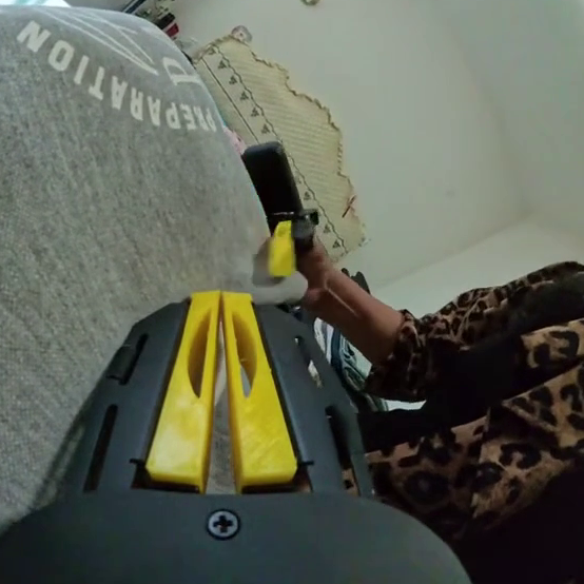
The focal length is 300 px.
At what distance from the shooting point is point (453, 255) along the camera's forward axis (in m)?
3.21

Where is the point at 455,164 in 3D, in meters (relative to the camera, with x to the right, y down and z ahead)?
(1.702, -1.223, 2.681)

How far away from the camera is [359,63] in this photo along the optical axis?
223.1cm

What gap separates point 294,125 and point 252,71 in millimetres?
634

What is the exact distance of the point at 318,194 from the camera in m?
2.67

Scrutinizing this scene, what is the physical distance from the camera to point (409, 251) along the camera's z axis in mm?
3150

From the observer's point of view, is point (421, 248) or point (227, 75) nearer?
point (227, 75)

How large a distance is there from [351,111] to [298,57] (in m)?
0.67

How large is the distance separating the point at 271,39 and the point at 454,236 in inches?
104.51

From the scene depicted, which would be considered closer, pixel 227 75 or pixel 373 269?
pixel 227 75

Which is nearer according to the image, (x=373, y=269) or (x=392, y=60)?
(x=392, y=60)

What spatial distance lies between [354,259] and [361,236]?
0.911ft

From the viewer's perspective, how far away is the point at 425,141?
256.9cm

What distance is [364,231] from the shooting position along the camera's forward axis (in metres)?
2.98

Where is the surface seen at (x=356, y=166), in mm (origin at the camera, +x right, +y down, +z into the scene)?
(646, -1146, 2663)

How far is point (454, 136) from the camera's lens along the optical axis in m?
2.54

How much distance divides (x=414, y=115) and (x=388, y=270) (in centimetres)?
159.3

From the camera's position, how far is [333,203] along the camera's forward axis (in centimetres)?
273.9

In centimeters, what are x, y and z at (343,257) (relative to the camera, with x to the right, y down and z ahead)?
(52.7, -34.0, 305.4)

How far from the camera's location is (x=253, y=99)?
7.561 feet

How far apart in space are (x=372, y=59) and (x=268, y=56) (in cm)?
93.5
